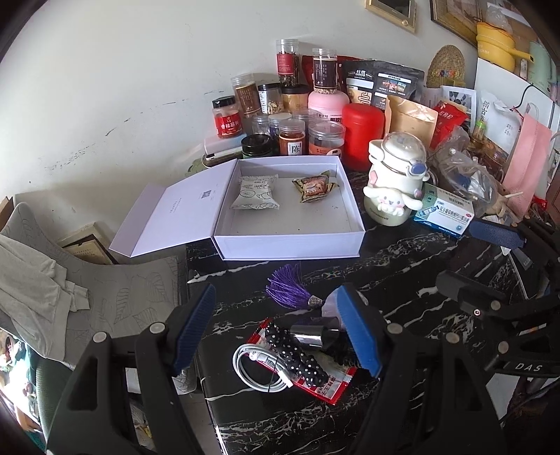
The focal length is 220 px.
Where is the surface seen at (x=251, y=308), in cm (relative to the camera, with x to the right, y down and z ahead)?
(-3.7, 11.9, 29.1)

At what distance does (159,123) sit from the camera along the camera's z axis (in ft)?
1.600

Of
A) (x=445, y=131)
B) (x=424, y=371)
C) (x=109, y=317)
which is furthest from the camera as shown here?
(x=109, y=317)

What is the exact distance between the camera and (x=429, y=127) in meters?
0.355

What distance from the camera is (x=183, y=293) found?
65.7 cm

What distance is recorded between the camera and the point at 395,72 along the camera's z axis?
1.187 ft

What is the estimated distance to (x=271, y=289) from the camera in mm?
307

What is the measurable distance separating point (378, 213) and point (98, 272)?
93.0 centimetres

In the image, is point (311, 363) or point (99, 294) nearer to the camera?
point (311, 363)

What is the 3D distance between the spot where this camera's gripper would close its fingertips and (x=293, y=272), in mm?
197

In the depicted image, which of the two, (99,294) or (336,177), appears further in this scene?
(99,294)

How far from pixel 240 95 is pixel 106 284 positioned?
0.788 m

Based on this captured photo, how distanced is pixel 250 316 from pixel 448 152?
52.9cm

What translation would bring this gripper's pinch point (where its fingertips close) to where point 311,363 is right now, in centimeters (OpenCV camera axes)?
(3.9, 12.0, 7.2)

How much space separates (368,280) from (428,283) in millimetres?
112

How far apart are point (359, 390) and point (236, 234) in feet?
1.053

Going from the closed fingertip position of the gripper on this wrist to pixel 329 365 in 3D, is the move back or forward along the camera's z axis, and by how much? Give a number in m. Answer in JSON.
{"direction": "forward", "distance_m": 0.087}

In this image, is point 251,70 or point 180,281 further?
point 180,281

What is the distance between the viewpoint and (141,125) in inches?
18.47

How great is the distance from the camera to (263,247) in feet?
1.057

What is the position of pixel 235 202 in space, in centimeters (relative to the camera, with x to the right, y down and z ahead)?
(-7.7, -4.3, 39.2)

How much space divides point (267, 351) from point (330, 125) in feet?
1.500

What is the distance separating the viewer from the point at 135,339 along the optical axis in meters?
0.063

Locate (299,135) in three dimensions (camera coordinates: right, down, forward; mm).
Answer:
(49, -196, 442)

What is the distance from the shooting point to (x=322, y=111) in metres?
0.465

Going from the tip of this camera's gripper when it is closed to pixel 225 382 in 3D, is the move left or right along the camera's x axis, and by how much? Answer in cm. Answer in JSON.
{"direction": "left", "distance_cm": 6.5}

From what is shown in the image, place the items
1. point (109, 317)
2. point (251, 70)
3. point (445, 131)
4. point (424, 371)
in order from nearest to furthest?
1. point (424, 371)
2. point (445, 131)
3. point (251, 70)
4. point (109, 317)
